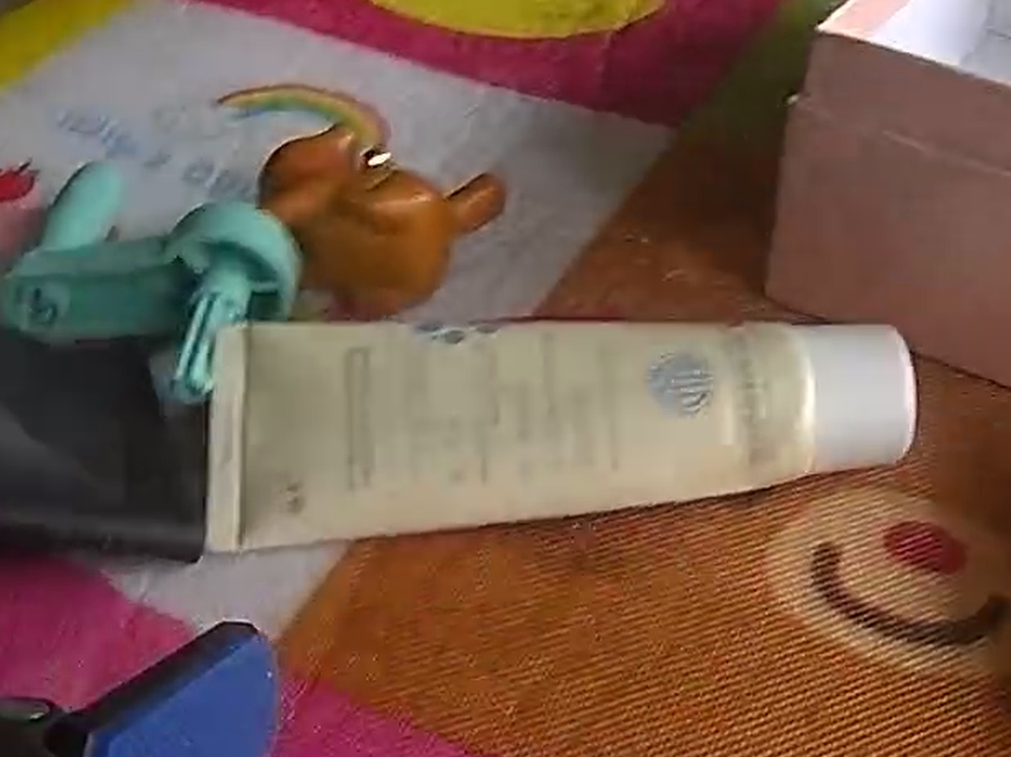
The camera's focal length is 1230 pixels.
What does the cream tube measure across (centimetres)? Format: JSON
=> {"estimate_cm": 3.6}
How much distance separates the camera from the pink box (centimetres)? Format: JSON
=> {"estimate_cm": 24.2}
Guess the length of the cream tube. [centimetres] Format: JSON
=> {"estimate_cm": 13.2}
